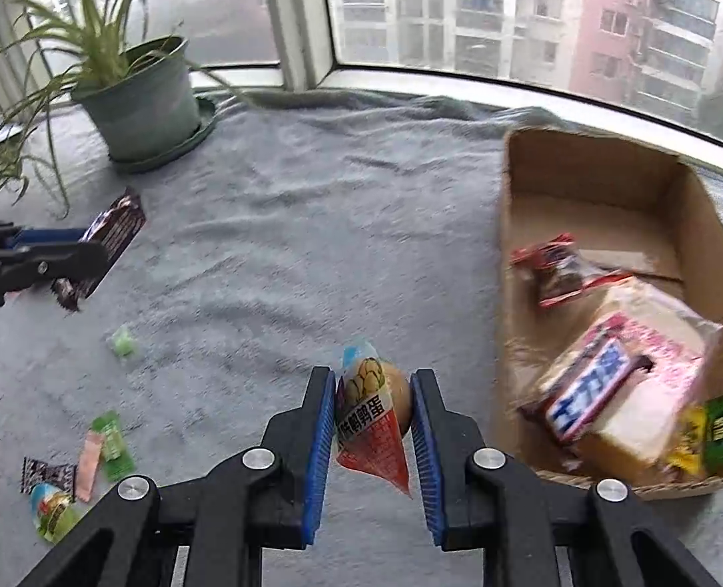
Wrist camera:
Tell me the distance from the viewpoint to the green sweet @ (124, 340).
26.4 cm
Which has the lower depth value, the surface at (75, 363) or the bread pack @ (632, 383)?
The bread pack @ (632, 383)
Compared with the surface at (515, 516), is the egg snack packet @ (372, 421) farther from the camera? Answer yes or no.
Yes
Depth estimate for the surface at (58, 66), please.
59.4 cm
